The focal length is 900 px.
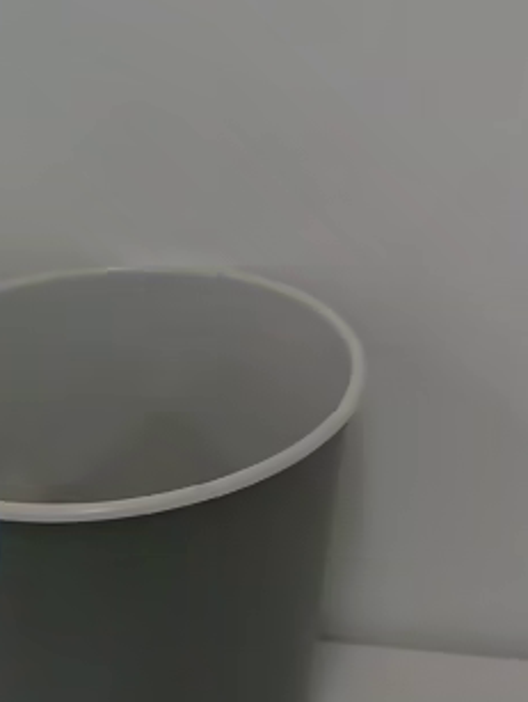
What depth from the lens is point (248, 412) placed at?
17.75 inches

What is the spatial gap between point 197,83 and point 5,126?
4.00 inches

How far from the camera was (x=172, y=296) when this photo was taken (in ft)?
1.493

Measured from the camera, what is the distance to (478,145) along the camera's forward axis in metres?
0.410

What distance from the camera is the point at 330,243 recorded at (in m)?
0.445

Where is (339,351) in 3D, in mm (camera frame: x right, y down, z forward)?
(33, -1, 390)

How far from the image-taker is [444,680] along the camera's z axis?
517 millimetres

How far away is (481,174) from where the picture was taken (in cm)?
41.6

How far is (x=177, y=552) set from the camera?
0.299 metres

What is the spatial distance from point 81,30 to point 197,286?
135mm

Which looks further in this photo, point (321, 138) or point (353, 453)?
point (353, 453)

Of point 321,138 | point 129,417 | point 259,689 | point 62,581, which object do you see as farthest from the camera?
point 129,417

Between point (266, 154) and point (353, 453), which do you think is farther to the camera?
point (353, 453)

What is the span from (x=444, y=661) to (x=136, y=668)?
0.256 metres

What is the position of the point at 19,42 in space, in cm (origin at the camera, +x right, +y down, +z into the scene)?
(-11.7, -14.8, 42.7)

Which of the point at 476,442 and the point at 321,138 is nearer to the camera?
the point at 321,138

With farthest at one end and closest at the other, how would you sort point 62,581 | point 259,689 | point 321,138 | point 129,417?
1. point 129,417
2. point 321,138
3. point 259,689
4. point 62,581

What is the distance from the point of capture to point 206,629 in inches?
13.03

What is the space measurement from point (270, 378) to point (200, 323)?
0.047 m

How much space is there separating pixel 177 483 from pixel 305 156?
18.2cm

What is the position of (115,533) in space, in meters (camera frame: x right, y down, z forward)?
(-0.045, 0.056, 0.286)

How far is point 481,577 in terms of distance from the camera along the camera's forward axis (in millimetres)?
520

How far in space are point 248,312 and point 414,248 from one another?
0.088 m
